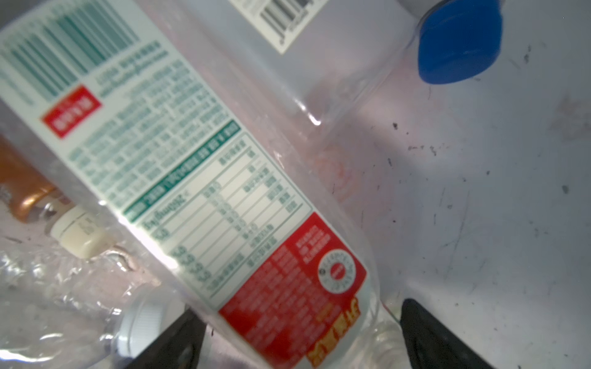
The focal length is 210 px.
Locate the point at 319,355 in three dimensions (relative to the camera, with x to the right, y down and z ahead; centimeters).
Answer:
(0.6, 4.9, 6.7)

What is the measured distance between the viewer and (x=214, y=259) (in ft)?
0.206

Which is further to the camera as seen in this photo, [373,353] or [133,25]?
[373,353]

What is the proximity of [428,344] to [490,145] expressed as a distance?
112mm

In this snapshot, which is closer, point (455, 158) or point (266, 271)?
point (266, 271)

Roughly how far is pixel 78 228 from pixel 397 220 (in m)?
0.165

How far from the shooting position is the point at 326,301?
67 mm

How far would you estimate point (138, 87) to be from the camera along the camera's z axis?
2.37 inches

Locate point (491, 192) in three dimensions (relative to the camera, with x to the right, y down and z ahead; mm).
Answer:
(113, 0, 124)

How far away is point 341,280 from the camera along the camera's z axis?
2.66 inches

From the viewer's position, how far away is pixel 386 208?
0.125m

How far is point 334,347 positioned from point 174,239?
2.32 inches

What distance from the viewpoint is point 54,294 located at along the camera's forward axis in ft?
0.430

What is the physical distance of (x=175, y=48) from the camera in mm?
63

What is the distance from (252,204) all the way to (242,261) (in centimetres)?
1.6

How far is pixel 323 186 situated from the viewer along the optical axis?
12.4 centimetres

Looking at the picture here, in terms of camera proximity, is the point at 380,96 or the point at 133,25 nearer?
the point at 133,25
